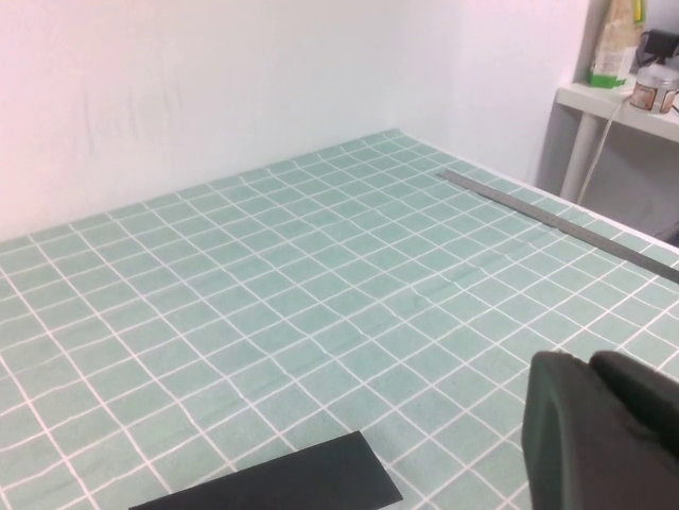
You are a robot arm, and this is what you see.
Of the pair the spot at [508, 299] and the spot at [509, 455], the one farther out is the spot at [508, 299].
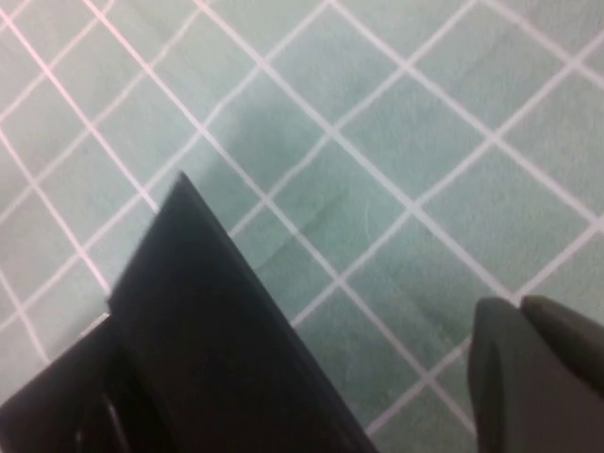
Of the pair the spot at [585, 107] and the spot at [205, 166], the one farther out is the spot at [205, 166].
